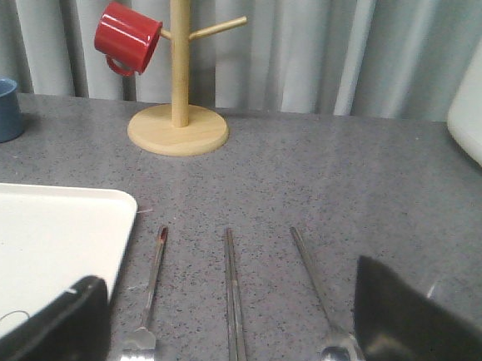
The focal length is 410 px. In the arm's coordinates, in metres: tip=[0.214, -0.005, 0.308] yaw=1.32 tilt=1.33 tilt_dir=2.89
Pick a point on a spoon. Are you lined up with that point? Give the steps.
Spoon: pixel (342, 357)
Where the gripper would land if it went straight down: below the image
Gap right in the image ≈ 0.089 m
Gap up in the image ≈ 0.119 m
Image right, in the arm's axes = (cos(yaw), sin(yaw)) = (cos(1.32), sin(1.32)) = (0.248, 0.969)
Image up, in the arm's axes = (-sin(yaw), cos(yaw)) = (-0.969, 0.248)
Move = gap right × image right + gap up × image up = 0.089 × (0.248, 0.969) + 0.119 × (-0.969, 0.248) = (-0.093, 0.116) m
Target = tip + move = (0.214, -0.005) + (-0.093, 0.116) = (0.121, 0.111) m
Distance to move = √((-0.093)² + 0.116²) = 0.149 m
Lined up (within 0.02 m)? 0.149 ≥ 0.02, so no
